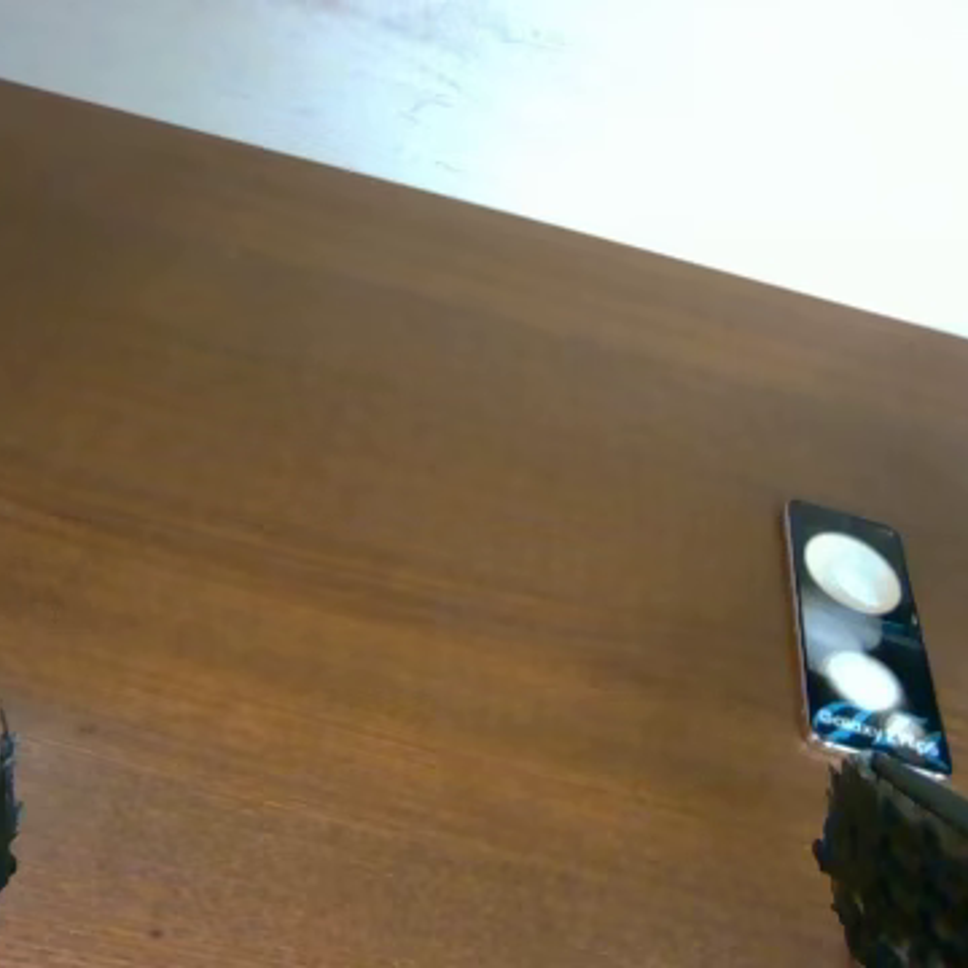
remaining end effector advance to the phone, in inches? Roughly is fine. 11
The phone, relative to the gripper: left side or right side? right
